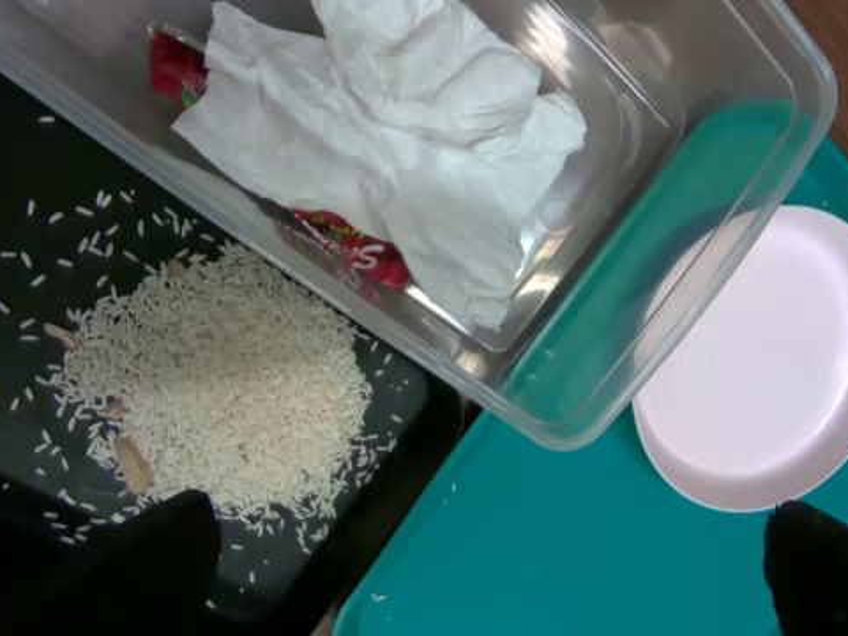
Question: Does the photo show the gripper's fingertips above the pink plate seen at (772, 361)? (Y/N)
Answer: N

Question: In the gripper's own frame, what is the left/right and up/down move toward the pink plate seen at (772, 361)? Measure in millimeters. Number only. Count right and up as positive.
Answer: +175, -110

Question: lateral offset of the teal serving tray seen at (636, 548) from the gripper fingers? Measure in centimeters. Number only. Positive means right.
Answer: +9.1

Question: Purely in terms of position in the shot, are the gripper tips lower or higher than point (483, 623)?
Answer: higher

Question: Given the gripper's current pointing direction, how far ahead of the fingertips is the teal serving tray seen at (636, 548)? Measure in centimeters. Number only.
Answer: 19.2

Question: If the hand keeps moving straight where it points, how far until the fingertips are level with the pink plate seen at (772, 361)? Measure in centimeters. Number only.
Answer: 24.2

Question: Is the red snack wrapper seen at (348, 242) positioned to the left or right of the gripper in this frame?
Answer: left

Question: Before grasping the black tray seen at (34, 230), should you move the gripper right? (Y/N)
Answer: N

